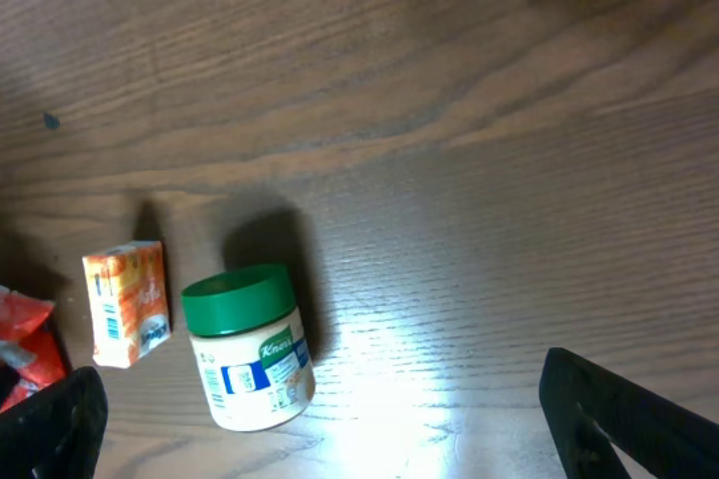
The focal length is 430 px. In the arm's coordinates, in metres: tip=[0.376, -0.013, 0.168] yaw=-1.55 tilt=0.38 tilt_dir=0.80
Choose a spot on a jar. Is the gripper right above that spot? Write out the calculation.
Jar: pixel (240, 306)
Spot straight below the gripper: (392, 249)
Error right in the picture ≈ -0.074 m
Error up in the picture ≈ -0.023 m
Picture right, in the arm's axes = (cos(yaw), sin(yaw)) = (cos(-1.55), sin(-1.55)) = (0.021, -1.000)
Picture up, in the arm's axes = (-sin(yaw), cos(yaw)) = (1.000, 0.021)
Move = error right × picture right + error up × picture up = -0.074 × (0.021, -1.000) + (-0.023) × (1.000, 0.021) = (-0.025, 0.074) m
Goal = tip + move = (0.376, -0.013) + (-0.025, 0.074) = (0.351, 0.061) m
Length of the move = √((-0.025)² + 0.074²) = 0.078 m
Lined up (within 0.02 m)? 0.078 ≥ 0.02, so no
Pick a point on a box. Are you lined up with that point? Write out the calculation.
Box: pixel (124, 270)
Spot straight below the gripper: (392, 249)
Error right in the picture ≈ -0.164 m
Error up in the picture ≈ -0.016 m
Picture right, in the arm's axes = (cos(yaw), sin(yaw)) = (cos(-1.55), sin(-1.55)) = (0.021, -1.000)
Picture up, in the arm's axes = (-sin(yaw), cos(yaw)) = (1.000, 0.021)
Move = error right × picture right + error up × picture up = -0.164 × (0.021, -1.000) + (-0.016) × (1.000, 0.021) = (-0.019, 0.164) m
Goal = tip + move = (0.376, -0.013) + (-0.019, 0.164) = (0.357, 0.151) m
Length of the move = √((-0.019)² + 0.164²) = 0.165 m
Lined up (within 0.02 m)? 0.165 ≥ 0.02, so no
